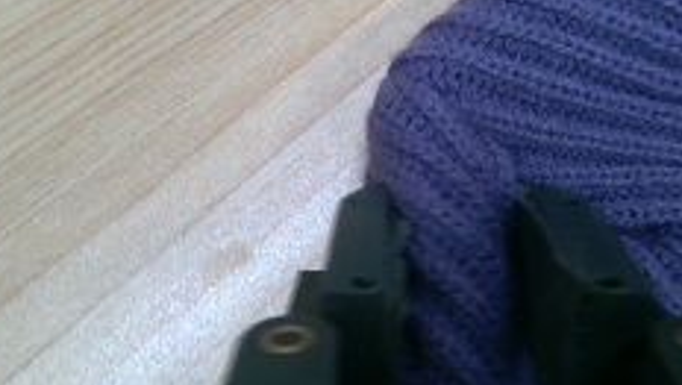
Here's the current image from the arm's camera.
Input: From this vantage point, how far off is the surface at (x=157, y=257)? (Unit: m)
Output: Approx. 0.12 meters.
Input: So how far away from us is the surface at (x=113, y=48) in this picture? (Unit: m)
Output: Approx. 0.13 meters.
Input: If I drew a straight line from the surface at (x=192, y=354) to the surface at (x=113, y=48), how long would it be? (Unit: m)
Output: Approx. 0.06 meters.
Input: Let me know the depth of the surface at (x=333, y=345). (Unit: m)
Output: Approx. 0.07 meters.
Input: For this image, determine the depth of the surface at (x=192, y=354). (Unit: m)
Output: Approx. 0.12 meters.
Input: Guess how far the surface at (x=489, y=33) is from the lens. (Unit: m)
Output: Approx. 0.10 meters.
